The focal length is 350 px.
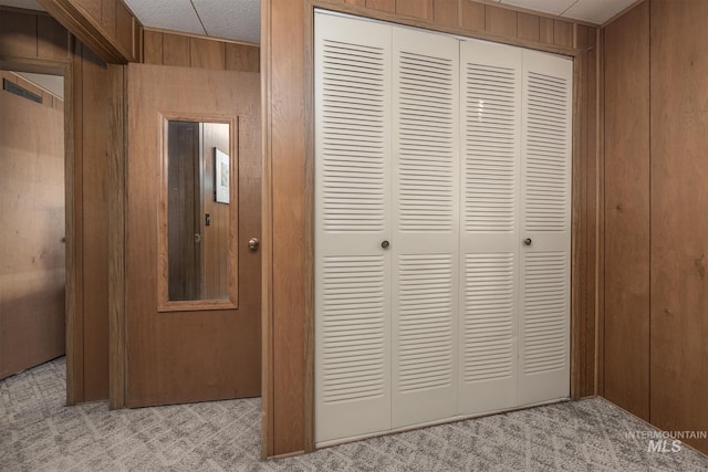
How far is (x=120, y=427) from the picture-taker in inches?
75.2

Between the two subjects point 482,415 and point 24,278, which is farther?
point 24,278

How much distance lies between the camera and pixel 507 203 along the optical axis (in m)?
2.04

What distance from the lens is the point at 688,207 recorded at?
69.1 inches

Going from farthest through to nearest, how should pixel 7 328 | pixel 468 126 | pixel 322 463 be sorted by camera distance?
pixel 7 328 > pixel 468 126 > pixel 322 463

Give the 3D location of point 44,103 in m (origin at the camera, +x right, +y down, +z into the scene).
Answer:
(-2.44, -1.05, 2.77)

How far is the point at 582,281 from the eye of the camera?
7.25 ft

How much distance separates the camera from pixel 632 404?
202cm

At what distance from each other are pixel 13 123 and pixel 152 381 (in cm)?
213

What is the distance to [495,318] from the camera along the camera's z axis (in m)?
2.02

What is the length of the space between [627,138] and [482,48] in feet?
3.29

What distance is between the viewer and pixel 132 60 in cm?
208

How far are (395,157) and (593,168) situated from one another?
1352mm

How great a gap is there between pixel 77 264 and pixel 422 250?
207 cm

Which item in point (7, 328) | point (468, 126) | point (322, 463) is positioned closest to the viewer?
point (322, 463)

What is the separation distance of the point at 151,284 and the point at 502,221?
2117 millimetres

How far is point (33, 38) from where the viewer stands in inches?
82.1

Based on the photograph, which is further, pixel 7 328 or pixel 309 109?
pixel 7 328

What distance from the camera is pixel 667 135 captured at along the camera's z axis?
72.7 inches

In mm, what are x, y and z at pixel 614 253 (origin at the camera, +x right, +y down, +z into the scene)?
(1581, 107, 2133)

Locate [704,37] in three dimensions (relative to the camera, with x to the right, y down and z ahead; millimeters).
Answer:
(1680, -956, 1687)

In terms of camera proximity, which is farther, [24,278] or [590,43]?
[24,278]

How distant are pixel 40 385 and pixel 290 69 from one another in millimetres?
2699
